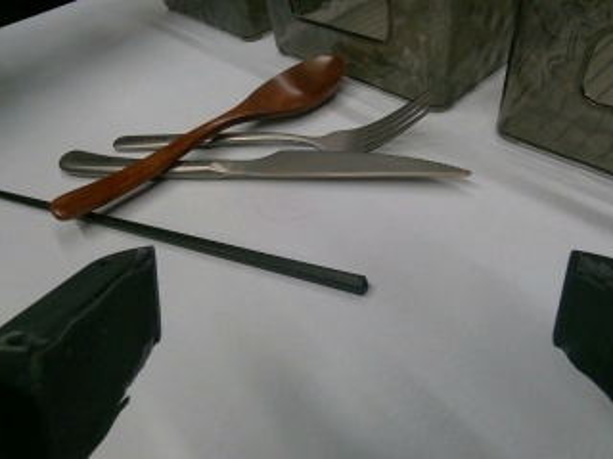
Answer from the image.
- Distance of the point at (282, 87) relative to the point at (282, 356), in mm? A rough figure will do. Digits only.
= 160
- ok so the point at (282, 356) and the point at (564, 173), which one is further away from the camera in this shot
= point at (564, 173)
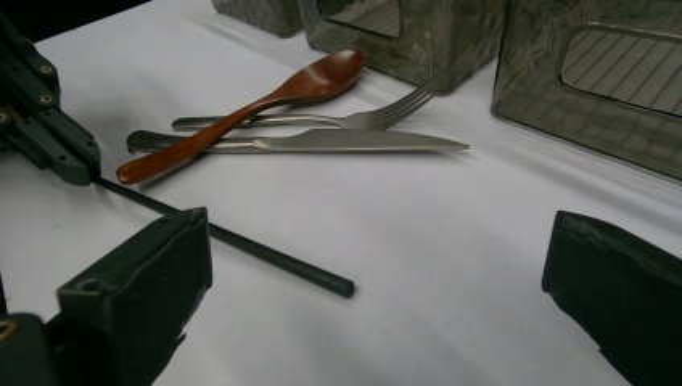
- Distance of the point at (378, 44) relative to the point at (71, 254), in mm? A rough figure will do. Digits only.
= 228
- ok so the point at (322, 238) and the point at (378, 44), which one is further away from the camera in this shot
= point at (378, 44)
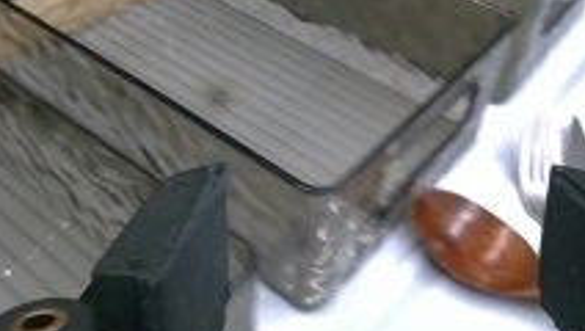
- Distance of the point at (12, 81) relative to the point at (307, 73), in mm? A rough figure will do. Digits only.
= 175
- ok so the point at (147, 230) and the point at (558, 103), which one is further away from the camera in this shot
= point at (558, 103)
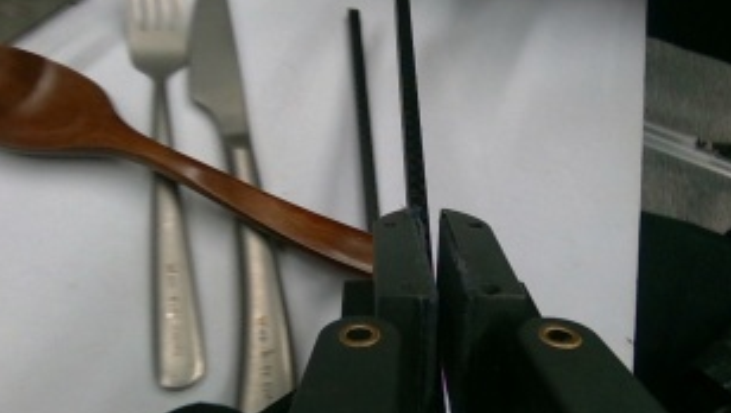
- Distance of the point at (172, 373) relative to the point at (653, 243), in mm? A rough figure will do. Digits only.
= 297
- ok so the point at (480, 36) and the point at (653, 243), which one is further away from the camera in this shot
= point at (653, 243)
